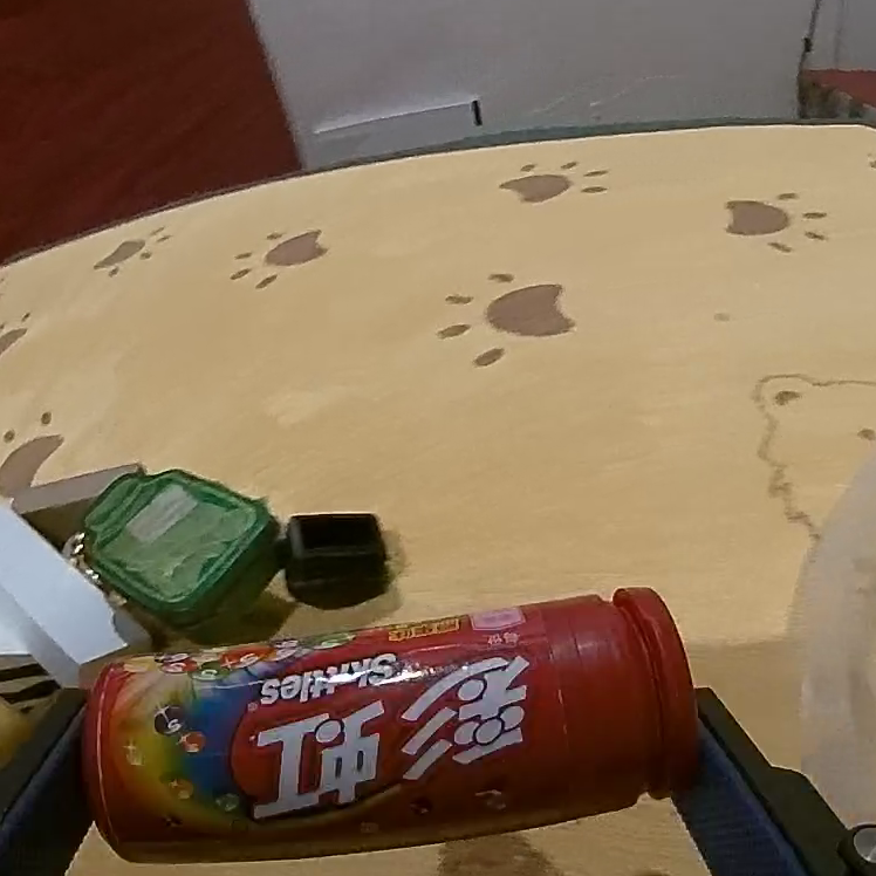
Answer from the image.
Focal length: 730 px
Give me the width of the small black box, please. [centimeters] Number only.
3.0
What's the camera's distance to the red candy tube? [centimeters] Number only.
9.4
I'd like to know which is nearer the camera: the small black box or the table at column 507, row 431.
small black box
